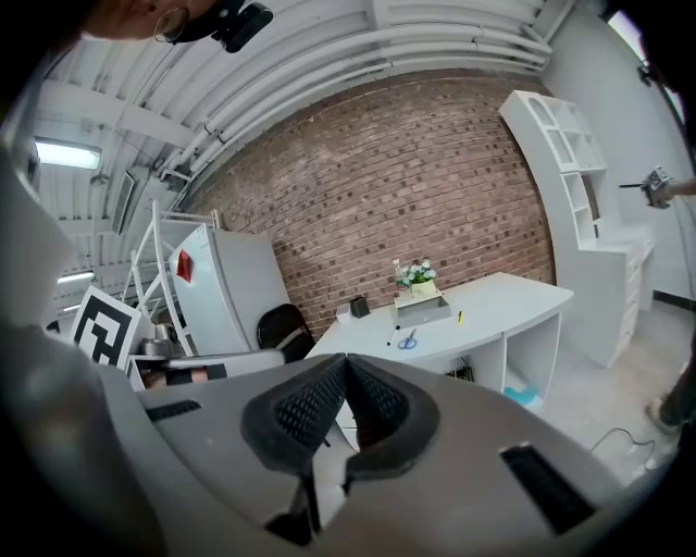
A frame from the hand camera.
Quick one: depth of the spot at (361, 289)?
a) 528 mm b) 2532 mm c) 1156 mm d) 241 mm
c) 1156 mm
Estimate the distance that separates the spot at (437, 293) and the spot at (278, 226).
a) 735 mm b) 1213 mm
b) 1213 mm
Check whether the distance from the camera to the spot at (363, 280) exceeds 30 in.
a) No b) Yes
b) Yes
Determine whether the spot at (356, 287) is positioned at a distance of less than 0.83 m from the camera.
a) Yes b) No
b) No
